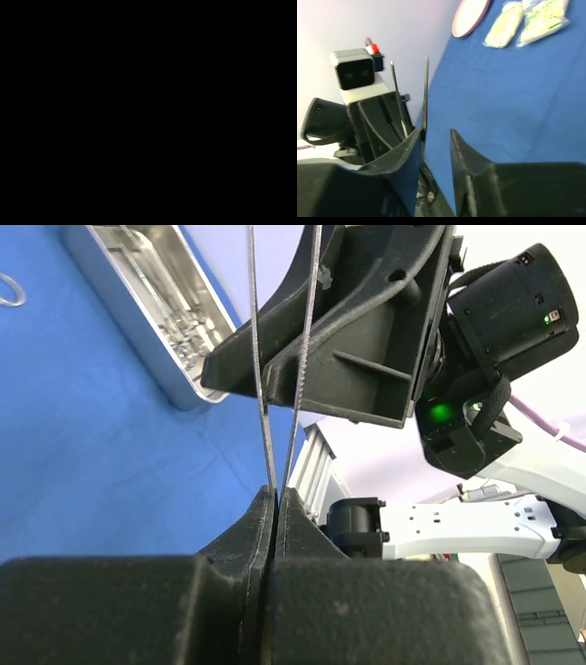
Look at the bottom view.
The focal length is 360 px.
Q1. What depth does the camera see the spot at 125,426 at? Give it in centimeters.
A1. Around 34.3 centimetres.

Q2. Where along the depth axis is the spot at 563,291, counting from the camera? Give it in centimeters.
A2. Around 19.6 centimetres.

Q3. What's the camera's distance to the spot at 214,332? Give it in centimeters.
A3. Around 51.1 centimetres.

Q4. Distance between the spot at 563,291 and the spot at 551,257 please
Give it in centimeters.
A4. Around 2.0 centimetres.

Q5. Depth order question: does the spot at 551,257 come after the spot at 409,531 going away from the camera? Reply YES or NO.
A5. NO.

